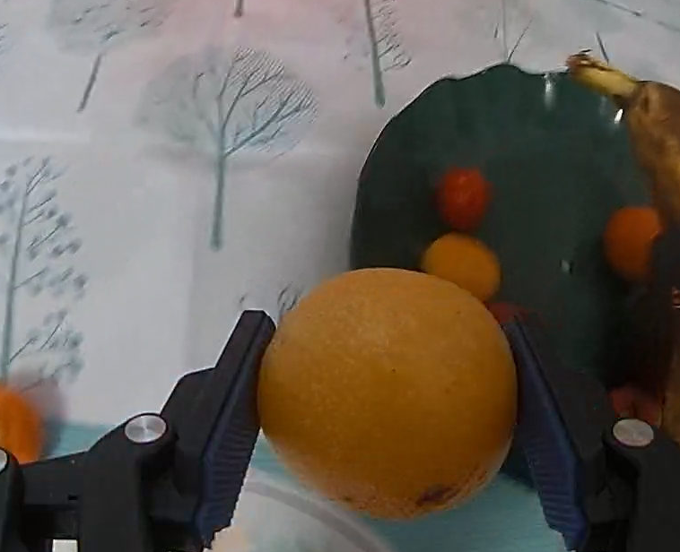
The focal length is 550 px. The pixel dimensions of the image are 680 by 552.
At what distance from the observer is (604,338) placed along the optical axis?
0.867ft

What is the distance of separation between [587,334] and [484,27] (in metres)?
0.221

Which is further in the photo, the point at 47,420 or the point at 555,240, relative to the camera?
the point at 555,240

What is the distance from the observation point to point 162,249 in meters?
0.253

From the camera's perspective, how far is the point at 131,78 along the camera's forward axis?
283mm

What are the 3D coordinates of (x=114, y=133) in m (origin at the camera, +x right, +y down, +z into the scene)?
(-0.121, -0.072, 0.269)

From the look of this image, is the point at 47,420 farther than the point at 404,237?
No

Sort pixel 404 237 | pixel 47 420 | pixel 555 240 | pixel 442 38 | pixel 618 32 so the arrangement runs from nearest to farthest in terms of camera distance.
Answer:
pixel 47 420 < pixel 404 237 < pixel 555 240 < pixel 442 38 < pixel 618 32

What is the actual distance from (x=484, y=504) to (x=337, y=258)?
137mm

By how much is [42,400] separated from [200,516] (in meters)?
0.187

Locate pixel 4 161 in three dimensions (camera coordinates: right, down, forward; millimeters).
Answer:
(-181, -53, 252)

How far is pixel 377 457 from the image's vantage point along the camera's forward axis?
90 millimetres

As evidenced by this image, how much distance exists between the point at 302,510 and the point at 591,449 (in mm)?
176

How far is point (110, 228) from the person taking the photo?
25.1 centimetres

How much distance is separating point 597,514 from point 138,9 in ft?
1.146

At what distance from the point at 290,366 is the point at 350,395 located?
0.042 feet

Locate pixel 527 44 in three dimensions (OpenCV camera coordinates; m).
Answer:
(0.132, -0.160, 0.346)

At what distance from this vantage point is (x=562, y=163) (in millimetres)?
297

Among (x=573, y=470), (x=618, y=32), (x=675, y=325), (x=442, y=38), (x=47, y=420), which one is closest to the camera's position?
(x=573, y=470)

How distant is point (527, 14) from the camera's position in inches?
14.10

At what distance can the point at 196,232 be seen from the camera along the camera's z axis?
0.848ft

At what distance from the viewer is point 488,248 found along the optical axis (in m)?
0.272

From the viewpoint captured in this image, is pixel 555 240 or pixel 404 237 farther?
pixel 555 240
